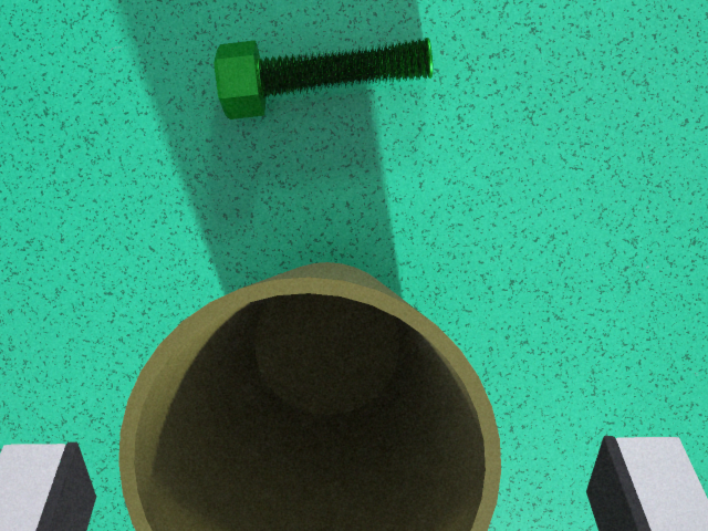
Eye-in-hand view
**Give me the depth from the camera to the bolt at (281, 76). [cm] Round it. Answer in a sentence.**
The camera is 21 cm from the bolt at (281, 76).

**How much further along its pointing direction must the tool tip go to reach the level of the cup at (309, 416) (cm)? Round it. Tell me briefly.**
About 7 cm along the axis.

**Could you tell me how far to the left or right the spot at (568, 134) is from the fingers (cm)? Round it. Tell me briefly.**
Just about 7 cm right.

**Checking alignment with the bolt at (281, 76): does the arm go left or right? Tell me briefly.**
Left, judging by the image.

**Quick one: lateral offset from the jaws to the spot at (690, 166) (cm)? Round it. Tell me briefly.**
Looks like 11 cm right.

